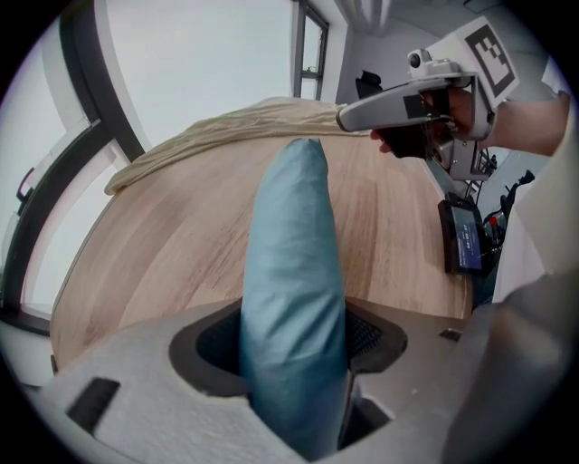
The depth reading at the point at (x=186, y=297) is 10.8 centimeters.
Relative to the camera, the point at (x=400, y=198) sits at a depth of 19.1 centimeters.
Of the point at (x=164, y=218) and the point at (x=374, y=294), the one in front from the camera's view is the point at (x=374, y=294).
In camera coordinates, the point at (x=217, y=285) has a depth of 11.8 centimeters.
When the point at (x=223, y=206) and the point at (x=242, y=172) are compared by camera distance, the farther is the point at (x=242, y=172).
